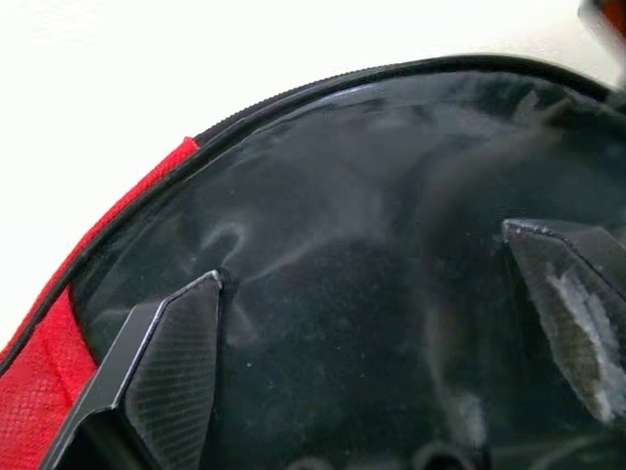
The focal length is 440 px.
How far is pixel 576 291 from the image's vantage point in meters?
0.07

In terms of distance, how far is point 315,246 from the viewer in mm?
104

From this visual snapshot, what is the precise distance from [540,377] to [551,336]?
0.01m

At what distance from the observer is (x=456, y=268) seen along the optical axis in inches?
3.84

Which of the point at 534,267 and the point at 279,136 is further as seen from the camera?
the point at 279,136

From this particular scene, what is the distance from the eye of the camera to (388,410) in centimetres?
8.7

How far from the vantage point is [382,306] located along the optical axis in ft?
0.32

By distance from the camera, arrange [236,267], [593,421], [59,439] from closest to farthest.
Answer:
1. [59,439]
2. [593,421]
3. [236,267]

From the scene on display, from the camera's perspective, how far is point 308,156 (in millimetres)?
112

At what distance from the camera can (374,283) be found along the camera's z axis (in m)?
0.10

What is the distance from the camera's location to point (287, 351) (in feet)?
0.31

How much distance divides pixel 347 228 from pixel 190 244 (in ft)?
0.13

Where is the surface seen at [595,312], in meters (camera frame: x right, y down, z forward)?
(0.044, 0.012, 0.067)

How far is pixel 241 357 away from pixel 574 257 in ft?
0.22

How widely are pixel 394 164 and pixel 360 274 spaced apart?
0.03 meters

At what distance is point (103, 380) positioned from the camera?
6.2 centimetres

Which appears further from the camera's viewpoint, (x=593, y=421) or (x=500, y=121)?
(x=500, y=121)

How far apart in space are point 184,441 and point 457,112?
9.9 cm

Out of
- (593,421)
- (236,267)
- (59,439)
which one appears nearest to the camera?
(59,439)

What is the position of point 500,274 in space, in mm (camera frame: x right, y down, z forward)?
(41, 9, 95)

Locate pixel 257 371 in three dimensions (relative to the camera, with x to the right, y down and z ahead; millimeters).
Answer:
(-12, 29, 93)

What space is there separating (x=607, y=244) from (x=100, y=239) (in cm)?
11.0

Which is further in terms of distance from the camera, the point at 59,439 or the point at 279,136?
the point at 279,136
